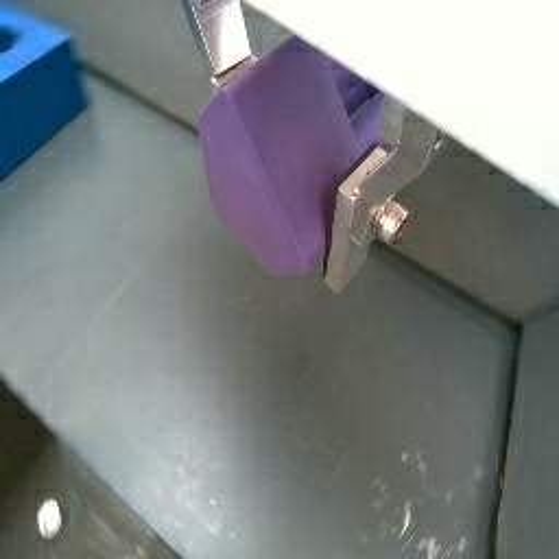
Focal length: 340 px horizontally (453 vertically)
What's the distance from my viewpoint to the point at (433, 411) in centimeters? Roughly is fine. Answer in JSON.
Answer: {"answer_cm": 21}
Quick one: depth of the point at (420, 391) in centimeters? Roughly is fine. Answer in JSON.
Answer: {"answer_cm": 22}
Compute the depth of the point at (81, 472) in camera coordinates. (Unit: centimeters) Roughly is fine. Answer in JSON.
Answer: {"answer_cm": 18}
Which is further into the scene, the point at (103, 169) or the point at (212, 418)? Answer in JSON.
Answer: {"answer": "point at (103, 169)"}
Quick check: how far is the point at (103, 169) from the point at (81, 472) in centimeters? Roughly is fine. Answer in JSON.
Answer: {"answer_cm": 20}
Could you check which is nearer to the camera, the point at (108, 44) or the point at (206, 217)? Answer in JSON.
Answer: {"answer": "point at (206, 217)"}
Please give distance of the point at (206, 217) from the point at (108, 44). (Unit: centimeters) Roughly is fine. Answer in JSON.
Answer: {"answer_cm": 20}
